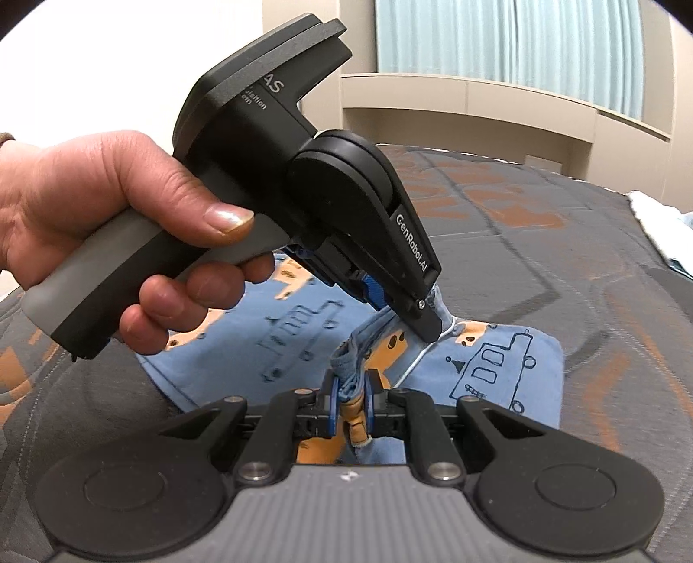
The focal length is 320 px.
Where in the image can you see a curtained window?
[507, 43]

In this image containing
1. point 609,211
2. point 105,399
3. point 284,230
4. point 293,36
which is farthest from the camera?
point 609,211

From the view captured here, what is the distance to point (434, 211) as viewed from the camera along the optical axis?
543 millimetres

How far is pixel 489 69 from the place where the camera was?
56.44 inches

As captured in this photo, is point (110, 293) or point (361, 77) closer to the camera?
point (110, 293)

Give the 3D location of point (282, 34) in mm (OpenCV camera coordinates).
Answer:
(-25, -99, 85)

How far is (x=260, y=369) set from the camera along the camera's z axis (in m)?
0.24

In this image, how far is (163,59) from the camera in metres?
1.02

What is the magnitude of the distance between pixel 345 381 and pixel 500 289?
11.19 inches

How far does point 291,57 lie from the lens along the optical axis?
9.0cm

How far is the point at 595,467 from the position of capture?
0.152ft

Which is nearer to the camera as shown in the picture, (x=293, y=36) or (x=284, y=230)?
(x=293, y=36)

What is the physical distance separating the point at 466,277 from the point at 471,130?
5.977 feet

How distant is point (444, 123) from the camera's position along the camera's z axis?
171.6 cm

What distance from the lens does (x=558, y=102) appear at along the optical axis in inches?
42.09

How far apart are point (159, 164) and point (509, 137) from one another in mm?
2170

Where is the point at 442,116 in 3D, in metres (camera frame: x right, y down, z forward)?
(0.580, -1.163, 1.688)

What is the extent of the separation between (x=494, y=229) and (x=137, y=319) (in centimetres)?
50.9
